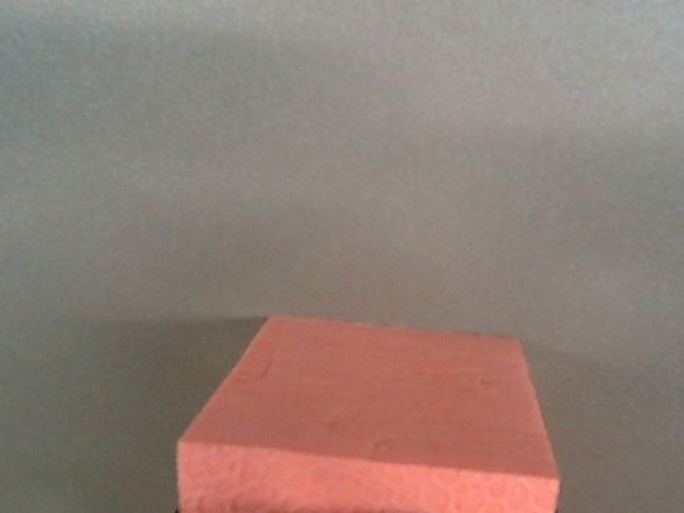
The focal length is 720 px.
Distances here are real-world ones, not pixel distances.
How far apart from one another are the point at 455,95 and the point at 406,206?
1.03 inches

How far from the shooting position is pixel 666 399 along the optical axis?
16.4 cm

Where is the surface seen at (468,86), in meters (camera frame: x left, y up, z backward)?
(-0.026, 0.036, -0.148)

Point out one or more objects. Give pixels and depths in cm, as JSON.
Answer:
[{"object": "salmon-red block", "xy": [364, 478], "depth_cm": 11.4}]

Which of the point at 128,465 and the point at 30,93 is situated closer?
the point at 30,93

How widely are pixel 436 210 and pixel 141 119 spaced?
0.218ft

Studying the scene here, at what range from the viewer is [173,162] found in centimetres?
16.1

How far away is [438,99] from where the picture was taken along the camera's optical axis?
14.9cm

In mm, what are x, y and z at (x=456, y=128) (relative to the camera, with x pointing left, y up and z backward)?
(-25, 27, -151)

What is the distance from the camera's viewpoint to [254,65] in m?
0.152

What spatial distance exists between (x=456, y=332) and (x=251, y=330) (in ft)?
0.158

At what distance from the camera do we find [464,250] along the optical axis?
6.27 inches

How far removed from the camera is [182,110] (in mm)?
157

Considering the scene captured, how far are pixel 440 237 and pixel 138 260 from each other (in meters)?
0.069

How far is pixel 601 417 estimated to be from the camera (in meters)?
0.168

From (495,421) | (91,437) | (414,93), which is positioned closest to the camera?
(495,421)

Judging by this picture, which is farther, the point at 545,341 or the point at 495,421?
the point at 545,341

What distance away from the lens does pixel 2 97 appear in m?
0.161
